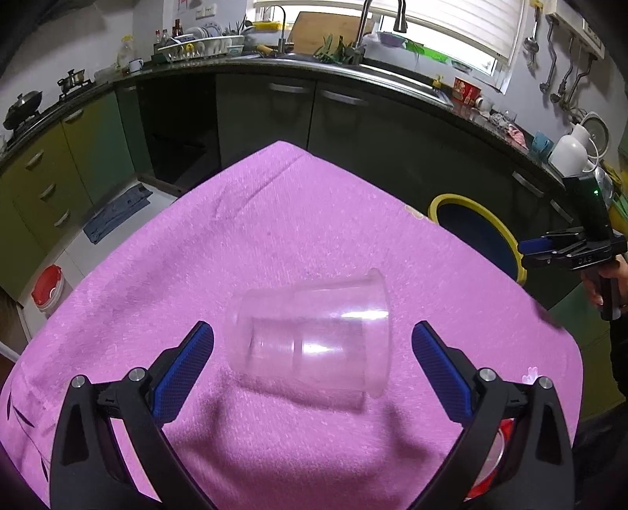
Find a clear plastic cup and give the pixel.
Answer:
(314, 334)

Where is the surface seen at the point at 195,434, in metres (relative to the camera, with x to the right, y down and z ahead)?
(-0.076, 0.115, 0.111)

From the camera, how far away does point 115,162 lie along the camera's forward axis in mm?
1073

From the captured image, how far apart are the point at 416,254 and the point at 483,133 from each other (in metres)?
0.557

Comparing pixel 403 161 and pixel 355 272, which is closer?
pixel 355 272

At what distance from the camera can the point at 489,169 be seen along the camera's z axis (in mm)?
540

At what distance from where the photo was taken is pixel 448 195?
1.359 ft

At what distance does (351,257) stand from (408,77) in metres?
1.108

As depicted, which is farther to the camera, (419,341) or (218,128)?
(218,128)

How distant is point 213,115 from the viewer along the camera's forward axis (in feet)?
2.581

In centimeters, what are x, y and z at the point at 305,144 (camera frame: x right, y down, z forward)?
(-2.1, -38.1, 75.7)

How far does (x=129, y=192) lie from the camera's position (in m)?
1.265

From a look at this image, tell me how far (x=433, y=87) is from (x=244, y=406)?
116.6 cm

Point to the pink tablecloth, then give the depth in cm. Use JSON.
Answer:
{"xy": [275, 220], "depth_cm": 22.6}

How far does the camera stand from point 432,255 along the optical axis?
0.236m

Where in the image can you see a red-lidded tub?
[47,290]

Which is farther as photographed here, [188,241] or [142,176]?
[142,176]

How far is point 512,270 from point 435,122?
43.8 centimetres

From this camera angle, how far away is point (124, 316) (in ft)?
0.465

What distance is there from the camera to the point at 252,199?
0.762 ft
